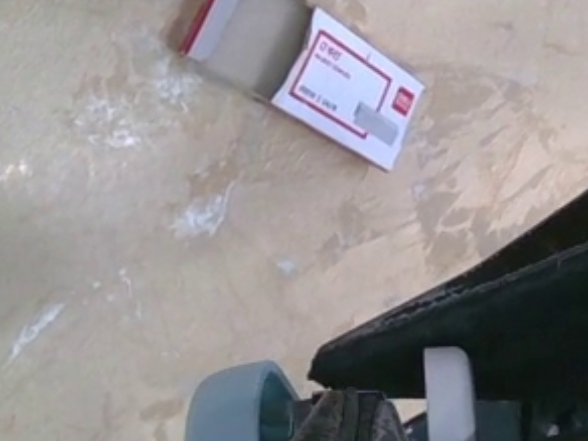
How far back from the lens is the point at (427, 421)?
5.9 inches.

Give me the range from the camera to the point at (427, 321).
6.5 inches.

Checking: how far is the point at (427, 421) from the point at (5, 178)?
7.0 inches.

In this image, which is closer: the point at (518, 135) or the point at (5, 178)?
The point at (5, 178).

